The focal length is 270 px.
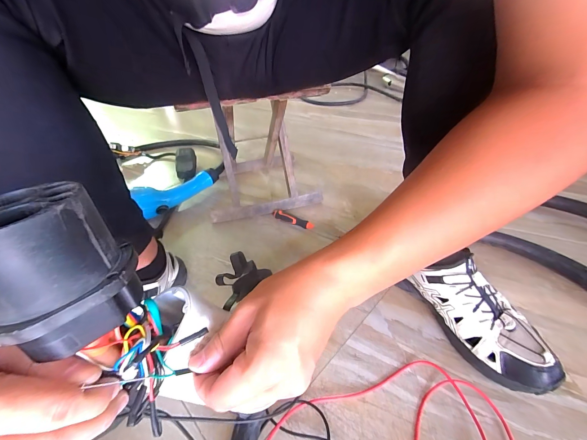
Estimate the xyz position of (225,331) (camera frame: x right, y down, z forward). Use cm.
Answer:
(-5.1, 8.3, 20.0)

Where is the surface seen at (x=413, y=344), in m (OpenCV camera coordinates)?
(0.181, 0.187, 0.403)

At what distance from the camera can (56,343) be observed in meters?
0.134

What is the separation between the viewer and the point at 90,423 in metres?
0.151

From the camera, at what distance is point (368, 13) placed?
0.259m

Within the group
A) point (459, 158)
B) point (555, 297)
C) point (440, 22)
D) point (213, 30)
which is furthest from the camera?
point (555, 297)

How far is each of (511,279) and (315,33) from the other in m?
0.532

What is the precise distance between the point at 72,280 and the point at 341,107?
132.6 centimetres

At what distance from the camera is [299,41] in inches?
12.90

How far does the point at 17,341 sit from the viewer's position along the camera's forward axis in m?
0.122

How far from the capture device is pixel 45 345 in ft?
0.436

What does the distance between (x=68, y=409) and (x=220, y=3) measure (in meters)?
0.357

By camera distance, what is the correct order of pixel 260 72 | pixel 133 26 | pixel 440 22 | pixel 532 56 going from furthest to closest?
1. pixel 260 72
2. pixel 133 26
3. pixel 440 22
4. pixel 532 56

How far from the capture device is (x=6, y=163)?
20.2 centimetres

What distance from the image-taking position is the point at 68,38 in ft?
0.679

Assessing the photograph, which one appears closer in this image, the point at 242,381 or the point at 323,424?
the point at 242,381

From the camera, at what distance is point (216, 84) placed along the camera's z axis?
0.379 m

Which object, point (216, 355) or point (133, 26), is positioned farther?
point (133, 26)

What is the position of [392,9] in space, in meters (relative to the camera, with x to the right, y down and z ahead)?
(0.090, -0.192, 0.243)

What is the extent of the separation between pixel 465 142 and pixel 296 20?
0.241 m

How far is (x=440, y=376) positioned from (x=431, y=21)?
414mm

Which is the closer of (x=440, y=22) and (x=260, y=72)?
(x=440, y=22)

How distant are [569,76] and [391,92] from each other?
137.1 cm
